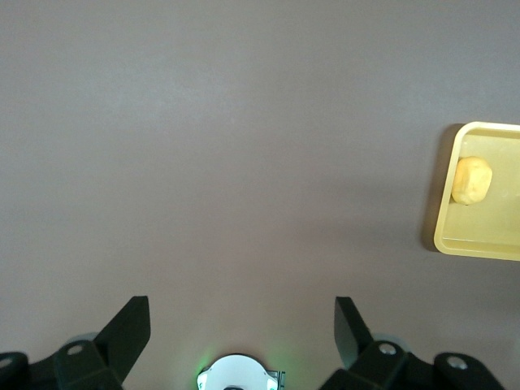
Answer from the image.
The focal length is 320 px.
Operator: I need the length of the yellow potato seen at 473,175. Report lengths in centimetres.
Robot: 8.7 centimeters.
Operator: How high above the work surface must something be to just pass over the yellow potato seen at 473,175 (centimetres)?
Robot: 3.6 centimeters.
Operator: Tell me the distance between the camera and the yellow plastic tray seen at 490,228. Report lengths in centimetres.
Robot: 62.7 centimeters.
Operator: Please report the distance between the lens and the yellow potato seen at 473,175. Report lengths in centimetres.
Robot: 57.4 centimeters.
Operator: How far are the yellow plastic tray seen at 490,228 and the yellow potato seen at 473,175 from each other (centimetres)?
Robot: 13.5 centimeters.
